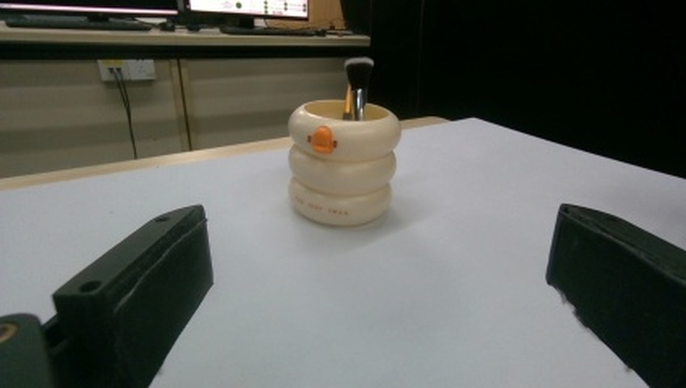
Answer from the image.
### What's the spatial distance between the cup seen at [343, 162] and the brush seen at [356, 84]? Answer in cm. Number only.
9.2

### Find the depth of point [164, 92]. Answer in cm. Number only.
134.9

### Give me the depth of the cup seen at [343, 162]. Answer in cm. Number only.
29.7

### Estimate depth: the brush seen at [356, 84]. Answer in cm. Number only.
34.1

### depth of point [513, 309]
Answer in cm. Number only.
24.6

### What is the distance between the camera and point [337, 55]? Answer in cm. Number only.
131.8

